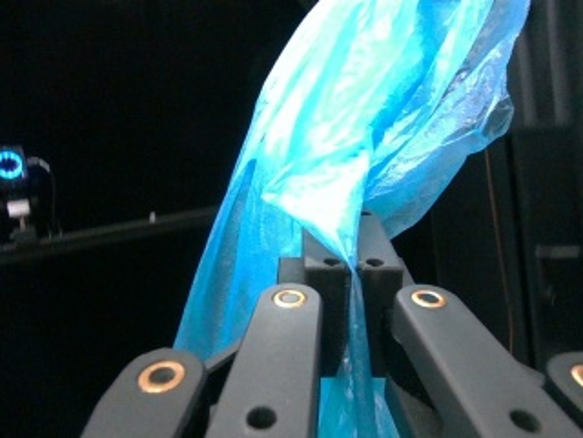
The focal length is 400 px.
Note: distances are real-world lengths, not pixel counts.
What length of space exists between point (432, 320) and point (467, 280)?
1.55 m

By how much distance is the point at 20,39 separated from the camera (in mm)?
966

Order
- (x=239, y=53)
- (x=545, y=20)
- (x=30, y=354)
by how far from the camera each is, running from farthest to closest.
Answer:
(x=545, y=20) > (x=239, y=53) > (x=30, y=354)

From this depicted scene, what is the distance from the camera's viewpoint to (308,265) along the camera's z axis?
0.08 meters

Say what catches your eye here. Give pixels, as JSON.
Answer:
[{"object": "blue plastic bag", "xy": [367, 117]}]

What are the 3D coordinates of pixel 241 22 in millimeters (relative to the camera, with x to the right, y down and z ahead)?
(-164, -644, 1298)

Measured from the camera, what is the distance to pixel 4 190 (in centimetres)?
94.1

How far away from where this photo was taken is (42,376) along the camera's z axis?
38.02 inches

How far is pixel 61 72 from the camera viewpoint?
39.94 inches

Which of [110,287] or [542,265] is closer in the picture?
[110,287]

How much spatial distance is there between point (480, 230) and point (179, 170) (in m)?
1.04

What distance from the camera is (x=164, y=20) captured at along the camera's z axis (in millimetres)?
1156

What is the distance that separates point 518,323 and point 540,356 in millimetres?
164

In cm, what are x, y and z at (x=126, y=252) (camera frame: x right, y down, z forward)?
(-44.2, 9.1, 106.6)

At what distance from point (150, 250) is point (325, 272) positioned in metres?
1.10

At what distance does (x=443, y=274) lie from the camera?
1529 mm

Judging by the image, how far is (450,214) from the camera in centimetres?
145.4

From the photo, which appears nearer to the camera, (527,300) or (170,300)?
(170,300)
